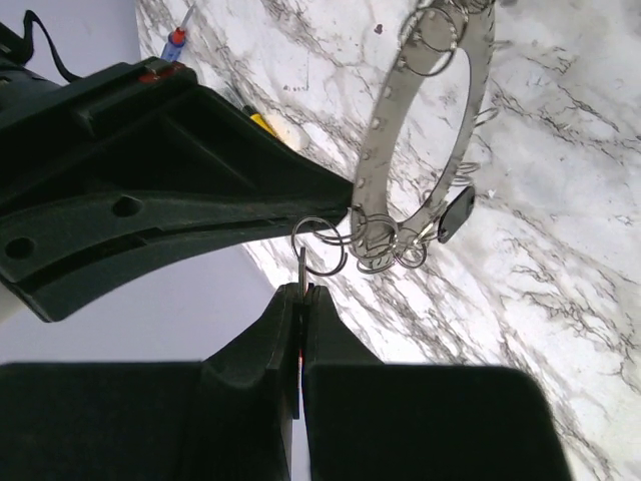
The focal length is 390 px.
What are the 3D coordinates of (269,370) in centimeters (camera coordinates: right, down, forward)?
(-1.0, 2.3, 7.3)

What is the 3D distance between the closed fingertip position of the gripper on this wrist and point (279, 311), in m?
0.04

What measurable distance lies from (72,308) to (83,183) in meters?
0.05

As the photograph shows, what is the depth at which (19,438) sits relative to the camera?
3.1 cm

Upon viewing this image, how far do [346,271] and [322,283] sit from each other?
86 mm

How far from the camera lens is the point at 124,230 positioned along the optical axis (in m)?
0.14

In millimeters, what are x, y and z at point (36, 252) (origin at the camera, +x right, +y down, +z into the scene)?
(-92, 2, 124)

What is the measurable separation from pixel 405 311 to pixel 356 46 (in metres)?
0.32

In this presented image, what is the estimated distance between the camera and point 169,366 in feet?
0.11

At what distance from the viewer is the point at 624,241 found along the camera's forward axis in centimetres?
27.5

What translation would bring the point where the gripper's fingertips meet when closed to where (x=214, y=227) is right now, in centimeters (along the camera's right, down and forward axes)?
(-3.5, -2.5, 0.1)

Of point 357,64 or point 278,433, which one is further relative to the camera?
point 357,64

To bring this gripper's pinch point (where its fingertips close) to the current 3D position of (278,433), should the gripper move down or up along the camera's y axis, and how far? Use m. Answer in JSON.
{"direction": "down", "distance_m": 0.017}

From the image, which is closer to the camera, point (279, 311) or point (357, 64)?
point (279, 311)

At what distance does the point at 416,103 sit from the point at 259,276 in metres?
0.56

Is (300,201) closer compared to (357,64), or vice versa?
(300,201)

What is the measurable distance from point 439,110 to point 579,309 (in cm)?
20.5

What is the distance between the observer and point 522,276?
0.35 m

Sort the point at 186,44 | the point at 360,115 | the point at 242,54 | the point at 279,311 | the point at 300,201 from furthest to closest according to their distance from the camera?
1. the point at 186,44
2. the point at 242,54
3. the point at 360,115
4. the point at 300,201
5. the point at 279,311

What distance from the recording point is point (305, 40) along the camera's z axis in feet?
1.33

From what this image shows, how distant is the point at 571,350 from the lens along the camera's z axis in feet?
1.15

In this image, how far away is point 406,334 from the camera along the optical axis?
53.3 cm

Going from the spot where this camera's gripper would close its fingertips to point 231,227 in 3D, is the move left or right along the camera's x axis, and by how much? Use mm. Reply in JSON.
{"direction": "left", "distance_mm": 29}

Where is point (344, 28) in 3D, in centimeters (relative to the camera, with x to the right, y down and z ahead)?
(1.9, -20.2, 36.3)

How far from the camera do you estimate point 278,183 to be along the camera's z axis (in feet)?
0.50

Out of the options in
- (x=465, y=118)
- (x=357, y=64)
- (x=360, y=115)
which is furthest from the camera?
(x=360, y=115)

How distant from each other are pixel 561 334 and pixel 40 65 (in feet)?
2.78
